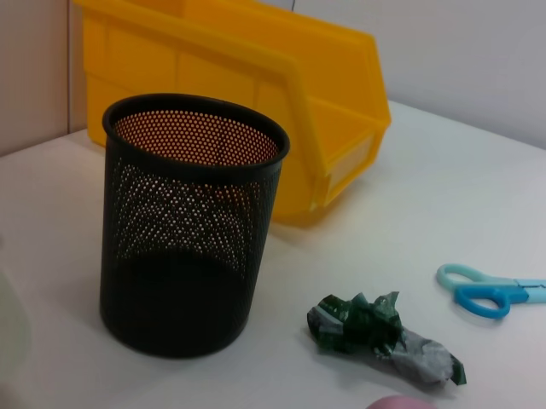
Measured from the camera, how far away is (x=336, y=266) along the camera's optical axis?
1.127 ft

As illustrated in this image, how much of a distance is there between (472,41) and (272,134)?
1.640 feet

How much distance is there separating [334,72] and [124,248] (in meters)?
0.263

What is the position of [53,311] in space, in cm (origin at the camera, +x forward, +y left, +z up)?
(26.4, 10.8, -5.3)

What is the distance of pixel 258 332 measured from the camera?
27.6 cm

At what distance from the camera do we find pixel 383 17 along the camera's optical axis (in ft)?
2.238

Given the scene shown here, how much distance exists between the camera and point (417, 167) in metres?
0.520

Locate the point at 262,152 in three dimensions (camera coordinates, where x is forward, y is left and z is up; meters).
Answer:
(0.261, 0.003, 0.027)

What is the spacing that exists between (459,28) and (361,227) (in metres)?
0.387

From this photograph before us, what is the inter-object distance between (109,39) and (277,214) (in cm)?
17.1

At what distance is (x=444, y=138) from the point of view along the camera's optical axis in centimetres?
60.9

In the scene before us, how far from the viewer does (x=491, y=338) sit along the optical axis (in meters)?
0.308

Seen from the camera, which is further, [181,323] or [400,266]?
[400,266]

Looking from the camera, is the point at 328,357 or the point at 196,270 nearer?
the point at 196,270

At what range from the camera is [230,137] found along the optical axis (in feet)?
0.893

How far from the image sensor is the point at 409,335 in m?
0.266

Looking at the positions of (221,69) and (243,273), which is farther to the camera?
(221,69)

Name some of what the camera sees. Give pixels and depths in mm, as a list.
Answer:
- pen holder [187, 221]: 216 mm
- yellow bin [256, 85]: 324 mm
